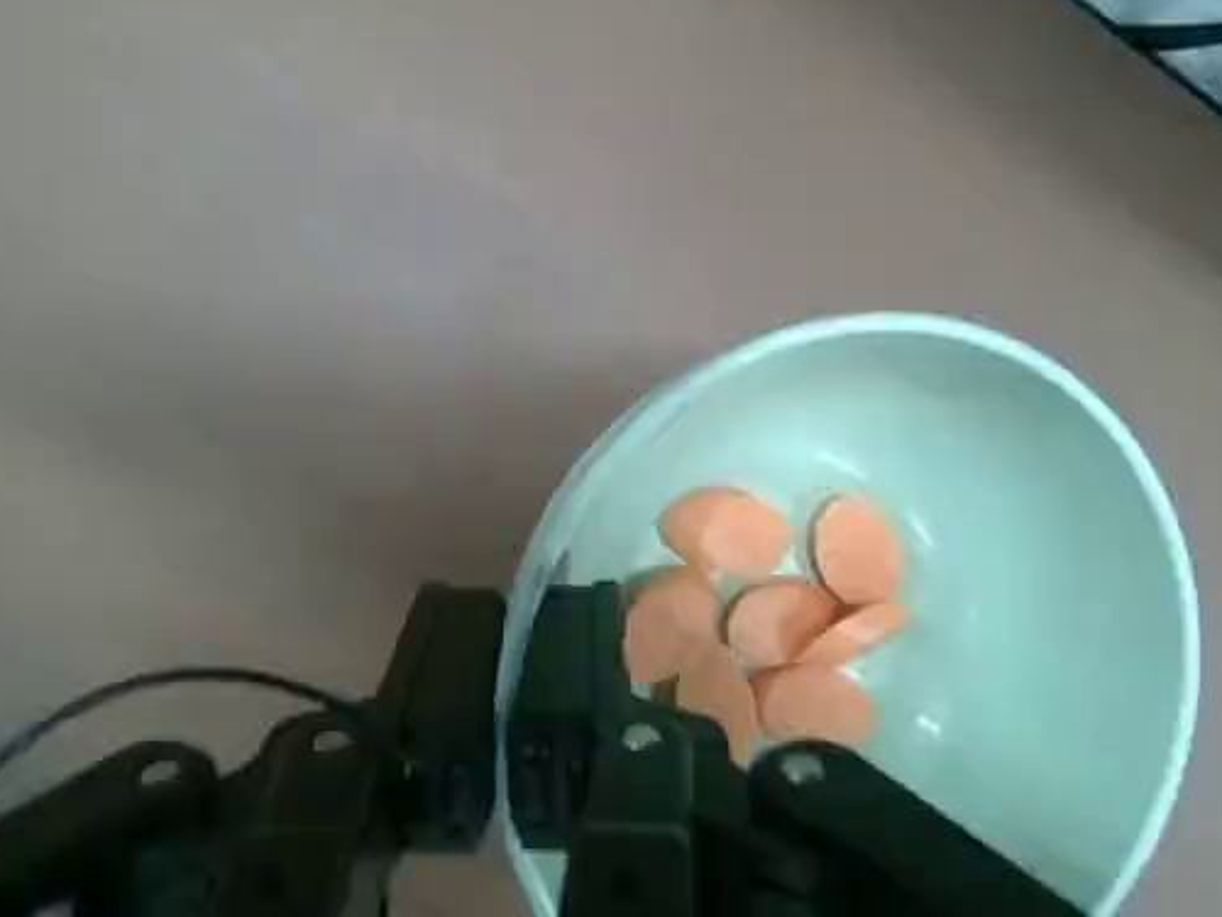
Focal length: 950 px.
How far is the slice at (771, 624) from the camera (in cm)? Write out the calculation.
True size ~ 2.0 cm
Opposite edges: (739, 657), (812, 584)
Size in pixels = sqrt((812 - 739)**2 + (657 - 584)**2) = 103 px
Depth = focal length * true size / size in pixels = 950 * 2.0 / 103 = 18.4 cm
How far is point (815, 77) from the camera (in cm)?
26.1
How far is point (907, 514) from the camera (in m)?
0.186
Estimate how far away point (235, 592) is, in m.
0.236
